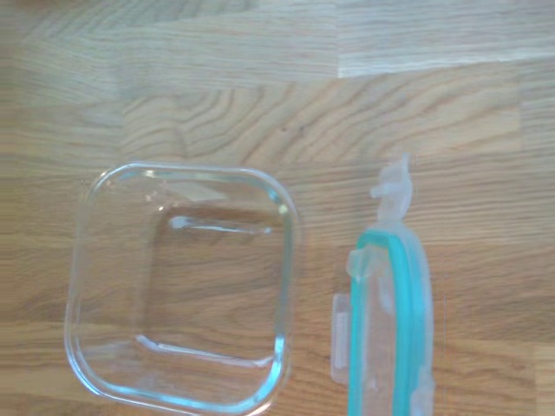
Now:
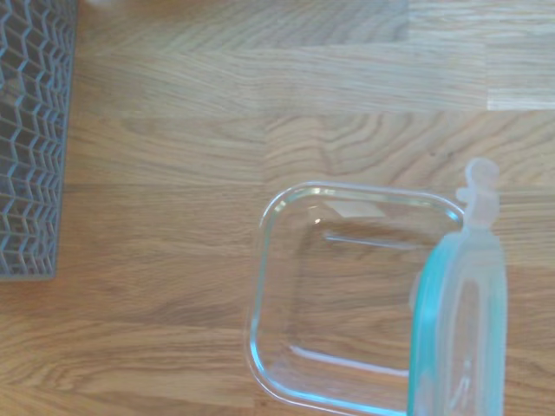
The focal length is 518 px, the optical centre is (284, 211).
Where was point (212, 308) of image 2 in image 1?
[72, 302]
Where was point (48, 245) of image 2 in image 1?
out of view
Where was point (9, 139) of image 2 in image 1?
out of view
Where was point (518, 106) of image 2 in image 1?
[369, 70]
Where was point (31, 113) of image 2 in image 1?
out of view
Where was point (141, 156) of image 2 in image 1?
[7, 149]
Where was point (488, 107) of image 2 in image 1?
[340, 74]
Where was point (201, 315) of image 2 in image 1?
[62, 310]
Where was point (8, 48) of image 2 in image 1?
out of view
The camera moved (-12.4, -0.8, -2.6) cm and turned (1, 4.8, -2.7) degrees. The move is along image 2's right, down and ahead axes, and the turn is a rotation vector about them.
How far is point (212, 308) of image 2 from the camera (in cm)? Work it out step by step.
Match in image 1: (72, 302)
Lens distortion: small
Without the rotation = (72, 302) rotated by (-1, -4.8, 2.7) degrees = (14, 304)
Parallax in x = 14 − 212 = -198 px
Pixels from centre = 14 − 284 = -270 px
Depth = (focal length × move right − pixels from centre × move ahead) / parallax = (518 × (-12.4) − (-270) × (-2.6)) / (-198) = (-6423.2 − 702) / (-198) = -7125.2 / (-198) = 36.0 cm
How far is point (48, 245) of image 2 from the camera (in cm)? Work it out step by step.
Match in image 1: out of view, so can't triangulate
Depth ≈ 38.1 cm
